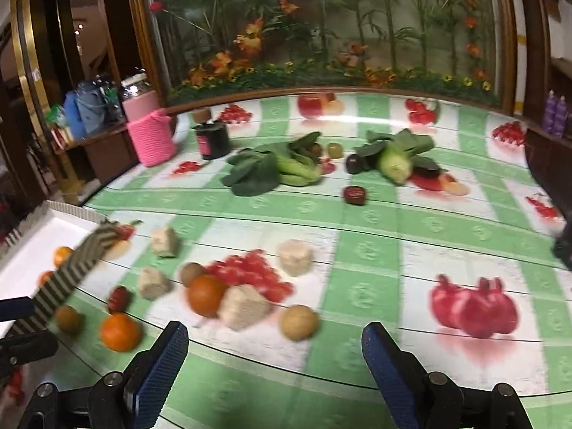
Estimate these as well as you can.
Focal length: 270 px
Input: To grasp the small tan round fruit near (299, 321), what opening width is needed?
Output: 23 mm.
